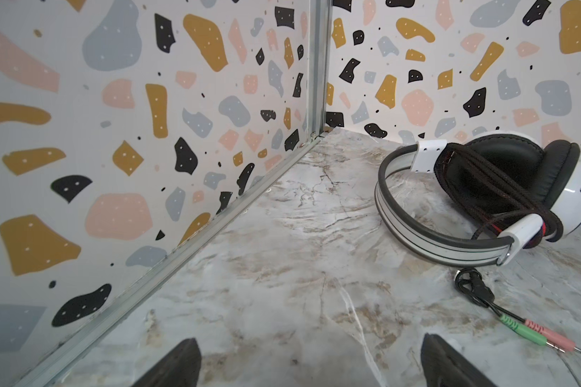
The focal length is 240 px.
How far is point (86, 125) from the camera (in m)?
0.205
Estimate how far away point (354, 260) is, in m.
0.256
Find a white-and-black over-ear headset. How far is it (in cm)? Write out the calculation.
Location: (530, 191)
Endpoints: (484, 134), (499, 264)
Size in the image = √((499 - 484)² + (264 - 134)²) = 131 px
Physical size ≈ 13.9 cm
Distance from the camera = focal length × physical size / size in the image = 240 × 13.9 / 131 = 25.5 cm
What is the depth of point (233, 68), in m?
0.320
